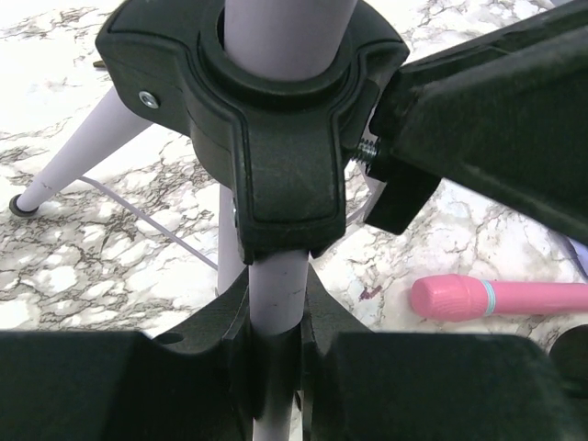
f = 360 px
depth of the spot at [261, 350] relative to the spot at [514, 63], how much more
0.030 m
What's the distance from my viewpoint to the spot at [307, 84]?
0.062 m
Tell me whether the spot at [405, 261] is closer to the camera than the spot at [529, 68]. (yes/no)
no
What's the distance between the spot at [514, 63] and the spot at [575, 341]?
0.360 m
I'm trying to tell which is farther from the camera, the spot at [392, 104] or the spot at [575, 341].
the spot at [575, 341]
